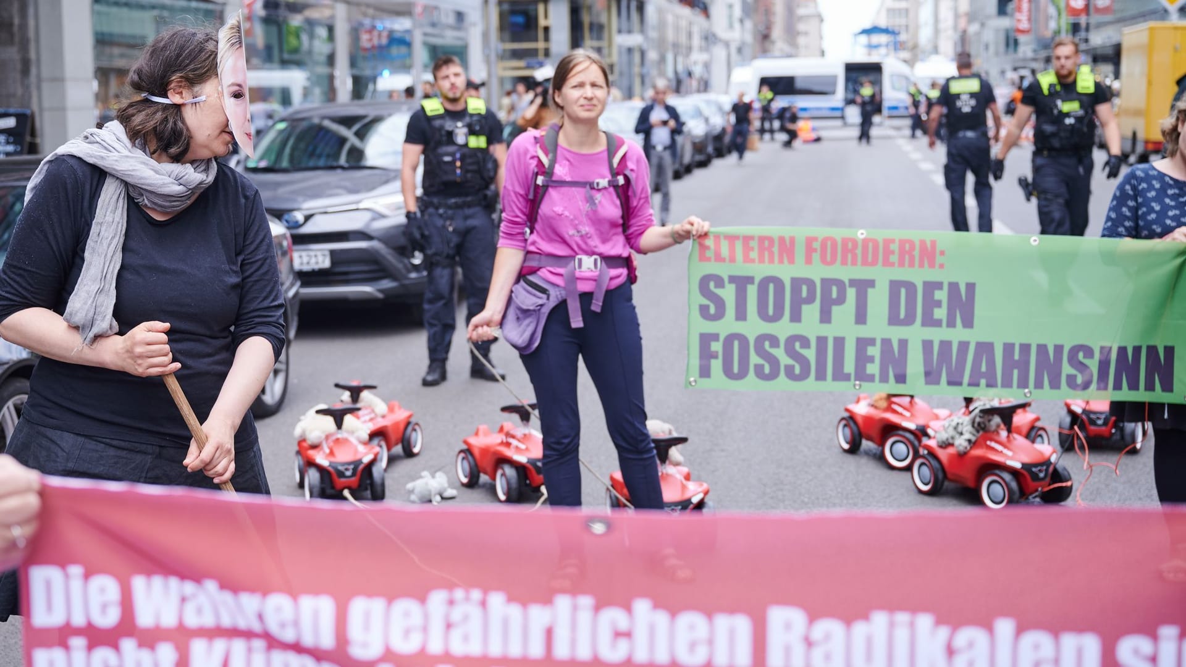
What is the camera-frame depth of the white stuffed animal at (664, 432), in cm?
564.5
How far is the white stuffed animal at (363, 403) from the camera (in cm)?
669.1
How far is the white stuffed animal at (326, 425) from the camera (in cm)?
610.5
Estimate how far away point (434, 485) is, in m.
6.074
